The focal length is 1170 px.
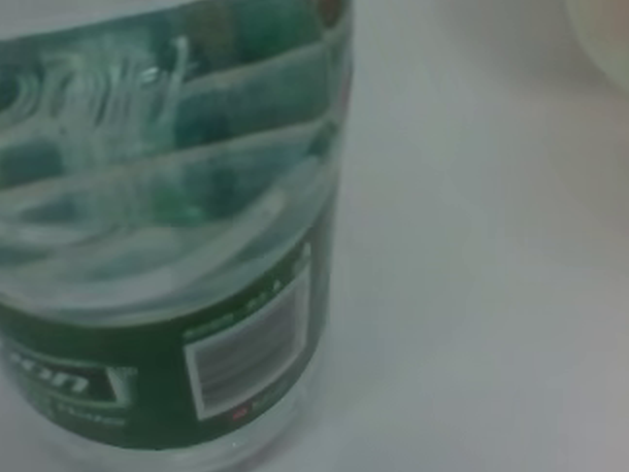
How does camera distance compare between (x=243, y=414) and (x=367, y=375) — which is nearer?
(x=243, y=414)

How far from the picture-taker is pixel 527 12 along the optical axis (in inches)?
10.75

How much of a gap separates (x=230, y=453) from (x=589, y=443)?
70 millimetres

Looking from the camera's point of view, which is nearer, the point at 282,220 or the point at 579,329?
the point at 282,220

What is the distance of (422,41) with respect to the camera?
0.882 ft

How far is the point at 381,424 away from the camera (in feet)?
0.74

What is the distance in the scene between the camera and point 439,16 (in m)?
0.27

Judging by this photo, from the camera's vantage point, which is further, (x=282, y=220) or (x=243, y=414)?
(x=243, y=414)

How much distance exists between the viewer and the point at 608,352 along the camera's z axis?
0.769ft

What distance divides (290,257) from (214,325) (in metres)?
0.01

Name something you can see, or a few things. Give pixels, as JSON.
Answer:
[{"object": "bottle", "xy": [107, 119]}]

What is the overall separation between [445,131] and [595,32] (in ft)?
0.14

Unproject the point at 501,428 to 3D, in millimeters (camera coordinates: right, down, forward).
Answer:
(35, 36, 227)

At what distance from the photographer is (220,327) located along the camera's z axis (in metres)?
0.15

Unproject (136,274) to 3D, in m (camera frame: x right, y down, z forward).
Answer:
(-0.021, 0.005, 0.139)

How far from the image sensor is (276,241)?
0.476 feet

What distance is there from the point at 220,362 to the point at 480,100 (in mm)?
121

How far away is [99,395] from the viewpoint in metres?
0.16
